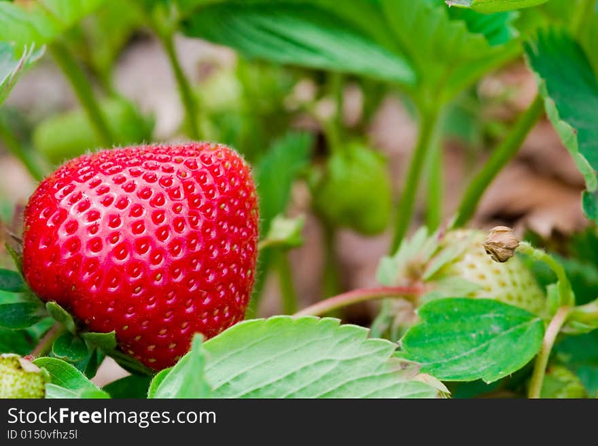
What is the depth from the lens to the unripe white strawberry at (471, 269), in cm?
29.9
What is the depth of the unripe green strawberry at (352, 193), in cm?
44.5
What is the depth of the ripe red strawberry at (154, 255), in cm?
27.4
